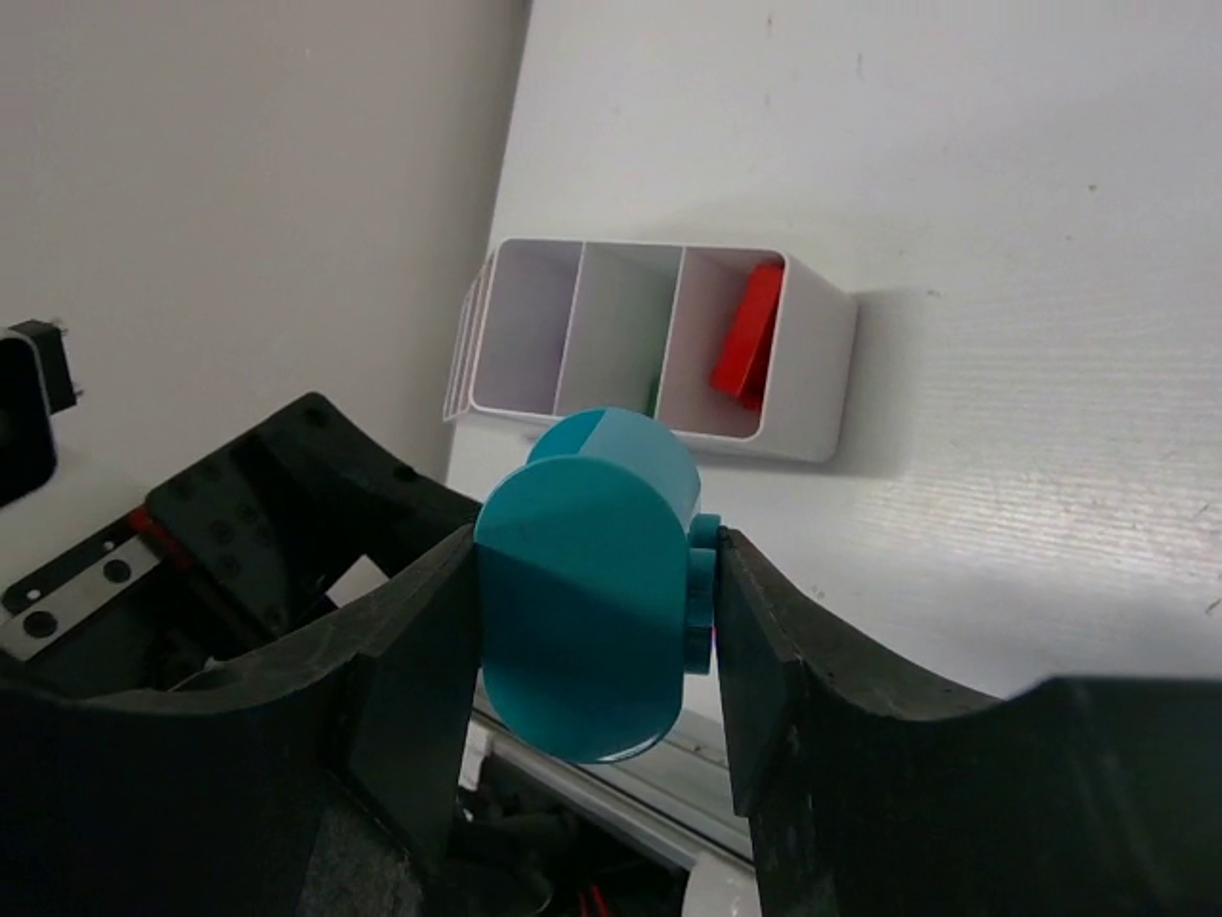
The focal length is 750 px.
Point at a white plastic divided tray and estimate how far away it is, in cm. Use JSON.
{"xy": [818, 383], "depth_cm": 37.0}
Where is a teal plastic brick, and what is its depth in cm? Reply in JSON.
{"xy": [583, 612], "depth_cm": 13.0}
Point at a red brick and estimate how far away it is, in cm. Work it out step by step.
Location: (749, 329)
Edge pixels: (734, 397), (758, 263)
Apparent span = √((758 − 734)² + (397 − 263)²) = 136 px
Actual span ≈ 6.6 cm
Depth = focal length × actual span ÷ apparent span = 750 × 6.6 ÷ 136 = 36.4 cm
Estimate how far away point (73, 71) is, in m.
0.528
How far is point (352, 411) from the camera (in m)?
0.668
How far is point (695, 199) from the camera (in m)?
0.500
